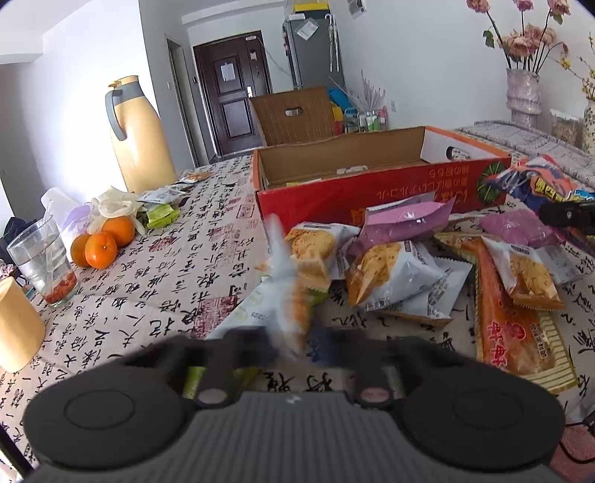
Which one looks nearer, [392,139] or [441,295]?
[441,295]

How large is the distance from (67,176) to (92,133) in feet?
2.154

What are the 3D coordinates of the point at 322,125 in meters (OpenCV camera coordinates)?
(0.138, -0.600, 1.273)

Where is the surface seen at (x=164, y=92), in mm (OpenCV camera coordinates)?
(-1446, -1718, 2485)

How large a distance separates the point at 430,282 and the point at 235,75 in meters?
5.047

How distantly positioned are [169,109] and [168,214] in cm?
295.0

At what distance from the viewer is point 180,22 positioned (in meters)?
3.084

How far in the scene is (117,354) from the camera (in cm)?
19.8

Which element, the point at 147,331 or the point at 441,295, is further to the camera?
the point at 147,331

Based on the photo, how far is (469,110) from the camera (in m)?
1.064

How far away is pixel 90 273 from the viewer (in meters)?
0.334

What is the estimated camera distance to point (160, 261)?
0.328 m

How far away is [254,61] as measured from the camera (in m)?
3.976

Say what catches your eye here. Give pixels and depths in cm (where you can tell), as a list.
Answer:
- cracker packet [294,297]
- tabletop [179,282]: 28.0 cm

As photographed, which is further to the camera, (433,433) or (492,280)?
(492,280)

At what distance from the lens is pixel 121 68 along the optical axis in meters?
1.967

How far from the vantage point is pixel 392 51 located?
1.549m

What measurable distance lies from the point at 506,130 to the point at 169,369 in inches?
40.60
